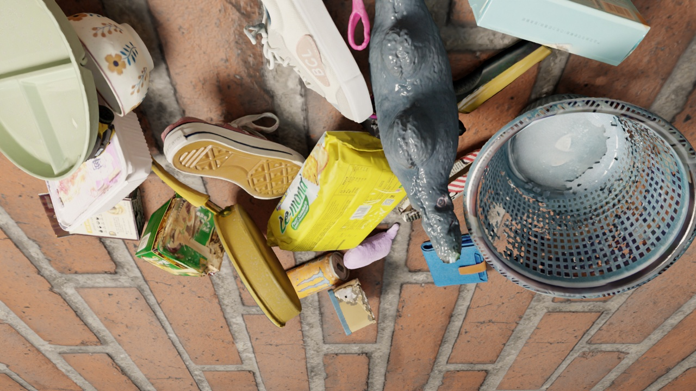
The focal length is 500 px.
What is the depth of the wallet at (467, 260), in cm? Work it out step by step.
Edge pixels: (428, 267), (483, 257)
True size ≈ 10.2 cm
Apparent size = √((483 − 428)² + (267 − 257)²) = 56 px
Distance = focal length × true size / apparent size = 500 × 10.2 / 56 = 91.1 cm
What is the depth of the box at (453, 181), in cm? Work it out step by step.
Edge pixels: (398, 212), (480, 150)
True size ≈ 14.7 cm
Apparent size = √((480 − 398)² + (212 − 150)²) = 103 px
Distance = focal length × true size / apparent size = 500 × 14.7 / 103 = 71.4 cm
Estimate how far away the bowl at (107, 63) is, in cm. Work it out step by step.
Edge pixels: (80, 13), (128, 113)
True size ≈ 12.3 cm
Apparent size = √((128 − 80)² + (113 − 13)²) = 111 px
Distance = focal length × true size / apparent size = 500 × 12.3 / 111 = 55.4 cm
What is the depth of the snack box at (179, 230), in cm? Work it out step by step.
Edge pixels: (147, 222), (222, 259)
True size ≈ 13.4 cm
Apparent size = √((222 − 147)² + (259 − 222)²) = 84 px
Distance = focal length × true size / apparent size = 500 × 13.4 / 84 = 79.8 cm
